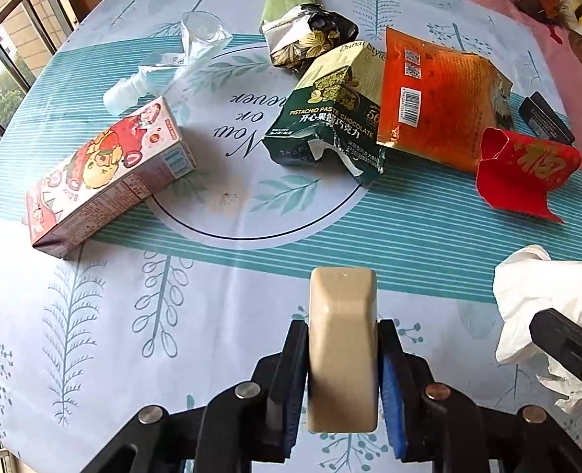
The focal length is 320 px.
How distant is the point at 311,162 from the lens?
207 millimetres

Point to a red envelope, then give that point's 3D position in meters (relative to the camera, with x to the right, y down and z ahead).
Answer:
[526,168], at (0.175, -0.054, 0.191)

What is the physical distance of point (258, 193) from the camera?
0.223 metres

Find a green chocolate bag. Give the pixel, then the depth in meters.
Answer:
(332, 126), 0.185 meters

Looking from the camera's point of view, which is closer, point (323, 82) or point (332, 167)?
point (323, 82)

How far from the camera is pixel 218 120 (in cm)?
24.4

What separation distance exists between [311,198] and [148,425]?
0.588 ft

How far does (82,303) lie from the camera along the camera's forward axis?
201mm

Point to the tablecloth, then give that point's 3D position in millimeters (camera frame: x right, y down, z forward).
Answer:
(93, 314), at (-147, 54, 198)

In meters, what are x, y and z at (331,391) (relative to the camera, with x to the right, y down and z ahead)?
(0.012, 0.049, 0.092)

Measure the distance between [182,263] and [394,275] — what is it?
0.142 metres

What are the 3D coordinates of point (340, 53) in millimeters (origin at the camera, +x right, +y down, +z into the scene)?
(32, -135, 207)

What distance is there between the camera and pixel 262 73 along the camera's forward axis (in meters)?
0.261

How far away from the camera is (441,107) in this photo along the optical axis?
0.200 m

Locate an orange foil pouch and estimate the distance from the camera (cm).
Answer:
(437, 100), 19.9 cm

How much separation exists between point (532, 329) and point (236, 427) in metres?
0.132

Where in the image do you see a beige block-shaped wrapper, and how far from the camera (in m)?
(342, 345), 0.090 m

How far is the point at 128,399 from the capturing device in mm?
180

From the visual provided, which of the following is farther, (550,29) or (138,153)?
(550,29)

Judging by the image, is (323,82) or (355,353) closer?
(355,353)

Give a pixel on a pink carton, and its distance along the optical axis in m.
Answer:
(108, 172), 0.188 m

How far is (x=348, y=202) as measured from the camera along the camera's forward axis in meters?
0.219
